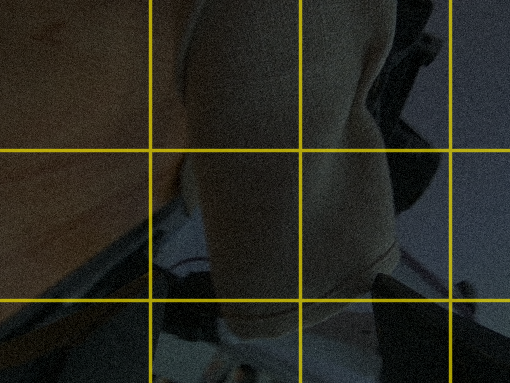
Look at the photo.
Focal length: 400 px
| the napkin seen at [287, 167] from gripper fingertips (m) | 0.042 |
